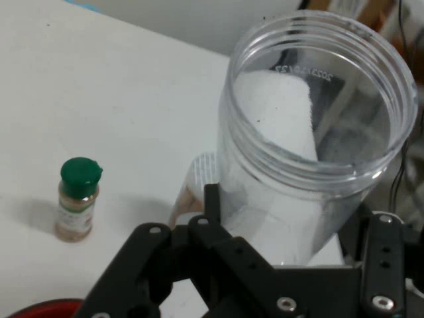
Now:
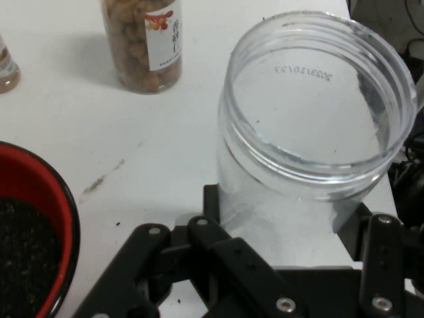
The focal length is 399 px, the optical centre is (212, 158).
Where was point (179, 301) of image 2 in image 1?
out of view
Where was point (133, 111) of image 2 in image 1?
hidden
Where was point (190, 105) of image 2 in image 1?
hidden
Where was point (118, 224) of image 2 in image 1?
out of view
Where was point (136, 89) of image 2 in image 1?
hidden
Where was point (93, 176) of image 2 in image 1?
out of view
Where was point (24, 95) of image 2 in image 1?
[92, 246]
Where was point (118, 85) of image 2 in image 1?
hidden
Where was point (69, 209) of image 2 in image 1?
out of view
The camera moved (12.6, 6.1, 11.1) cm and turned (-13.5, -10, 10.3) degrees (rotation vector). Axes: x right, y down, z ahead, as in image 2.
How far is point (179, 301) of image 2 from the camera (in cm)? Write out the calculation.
Same point in image 1: out of view, so can't triangulate
Depth ≈ 27.6 cm
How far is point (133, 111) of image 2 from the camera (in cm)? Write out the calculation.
Same point in image 1: hidden, so can't triangulate
Depth ≈ 35.9 cm
